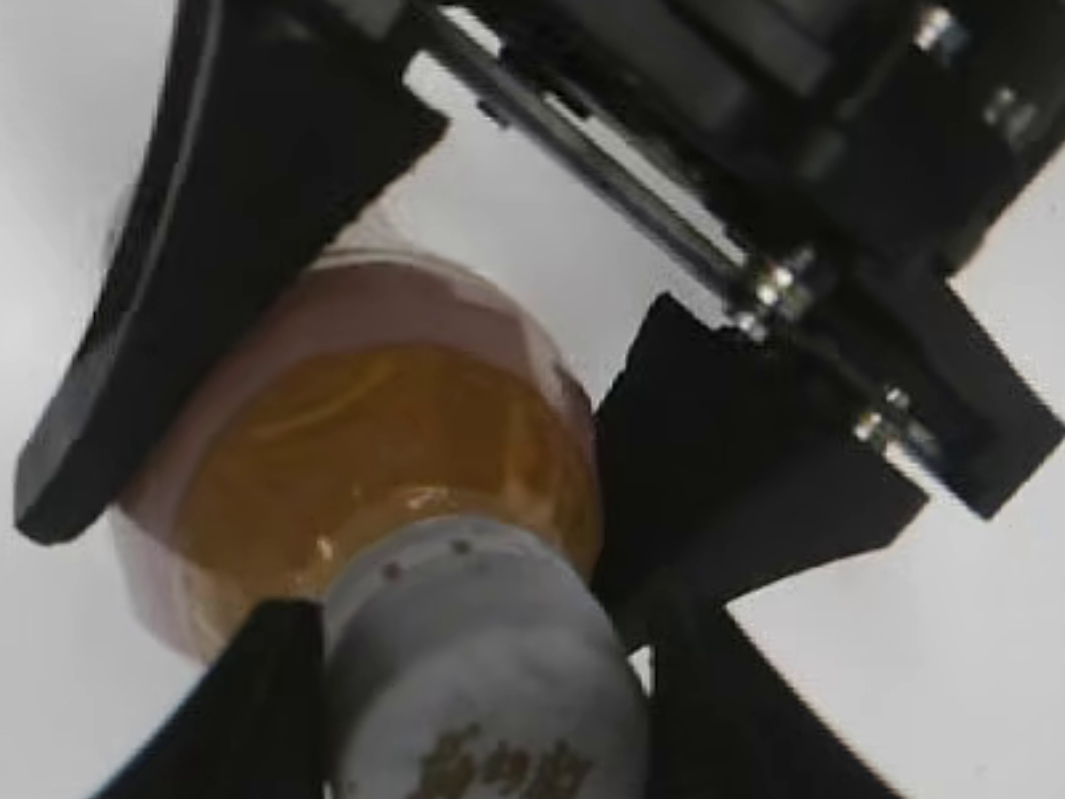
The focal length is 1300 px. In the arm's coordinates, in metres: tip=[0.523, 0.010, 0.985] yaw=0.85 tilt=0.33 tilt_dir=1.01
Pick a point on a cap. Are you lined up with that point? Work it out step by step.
Cap: at (485, 736)
Where the gripper would land: (491, 707)
Error right in the picture ≈ -0.004 m
Error up in the picture ≈ 0.005 m (measured parallel to the ground, though from here the point appears below the landing spot)
Picture right, in the arm's axes = (cos(yaw), sin(yaw)) = (cos(0.85), sin(0.85)) = (0.660, 0.751)
Picture up, in the arm's axes = (-sin(yaw), cos(yaw)) = (-0.751, 0.660)
Move = error right × picture right + error up × picture up = -0.004 × (0.660, 0.751) + 0.005 × (-0.751, 0.660) = (-0.006, 0.000) m
Goal = tip + move = (0.523, 0.010) + (-0.006, 0.000) = (0.517, 0.010) m
Distance to move = √((-0.006)² + 0.000²) = 0.006 m
Lined up (within 0.02 m)? 0.006 < 0.02, so yes
